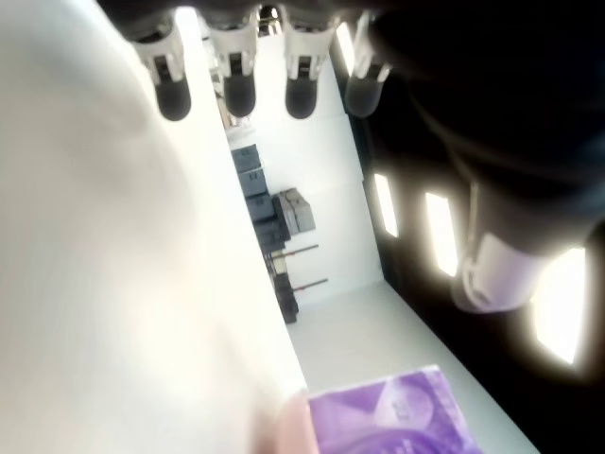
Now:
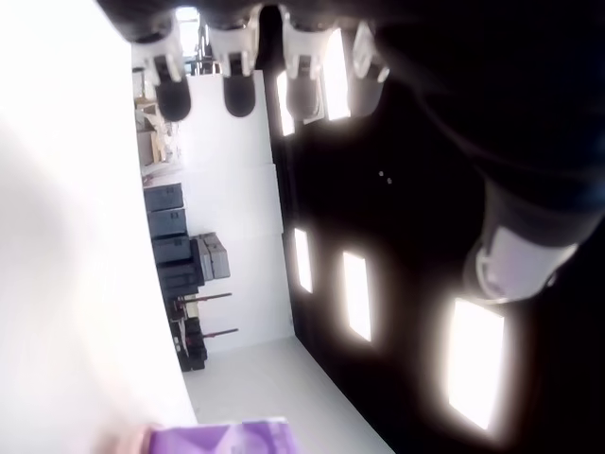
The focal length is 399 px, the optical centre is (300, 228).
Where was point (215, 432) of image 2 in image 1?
[371, 391]
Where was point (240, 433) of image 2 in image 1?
[399, 388]
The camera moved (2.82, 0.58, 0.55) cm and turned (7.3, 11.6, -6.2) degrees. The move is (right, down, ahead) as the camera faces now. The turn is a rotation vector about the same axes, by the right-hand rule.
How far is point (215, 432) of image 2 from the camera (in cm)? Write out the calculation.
In image 1: (371, 391)
Lens distortion: too large to triangulate
Estimated depth ~ 14.8 cm
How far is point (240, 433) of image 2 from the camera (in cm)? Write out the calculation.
In image 1: (399, 388)
Lens distortion: too large to triangulate
Estimated depth ~ 14.9 cm
